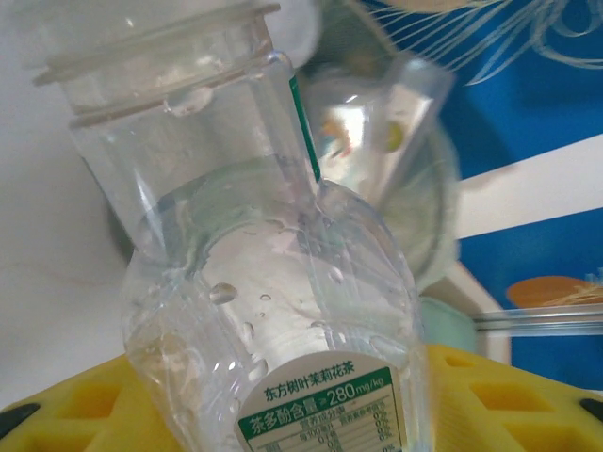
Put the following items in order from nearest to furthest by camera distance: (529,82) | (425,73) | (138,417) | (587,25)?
(138,417) → (425,73) → (587,25) → (529,82)

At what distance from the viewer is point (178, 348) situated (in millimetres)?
73

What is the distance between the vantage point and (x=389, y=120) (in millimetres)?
324

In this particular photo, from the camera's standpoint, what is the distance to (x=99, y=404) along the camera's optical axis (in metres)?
0.069

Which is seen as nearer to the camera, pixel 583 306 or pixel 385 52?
pixel 385 52

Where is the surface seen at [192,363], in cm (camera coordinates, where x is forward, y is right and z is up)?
(7.3, -2.2, -2.7)

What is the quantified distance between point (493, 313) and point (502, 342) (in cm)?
6.1

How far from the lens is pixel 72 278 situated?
0.378m

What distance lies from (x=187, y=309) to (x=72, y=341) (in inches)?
14.56

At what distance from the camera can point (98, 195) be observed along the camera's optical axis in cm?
41.5

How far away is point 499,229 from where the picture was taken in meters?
0.592

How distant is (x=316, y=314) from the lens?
71 millimetres

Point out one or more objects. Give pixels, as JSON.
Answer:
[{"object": "clear bottle", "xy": [273, 282]}]

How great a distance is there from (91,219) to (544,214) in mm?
602

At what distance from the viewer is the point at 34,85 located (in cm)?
39.9

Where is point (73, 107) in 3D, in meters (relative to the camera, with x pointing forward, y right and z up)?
(0.419, -0.260, 0.135)

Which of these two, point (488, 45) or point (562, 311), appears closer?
point (488, 45)

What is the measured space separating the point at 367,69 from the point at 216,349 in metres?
0.363
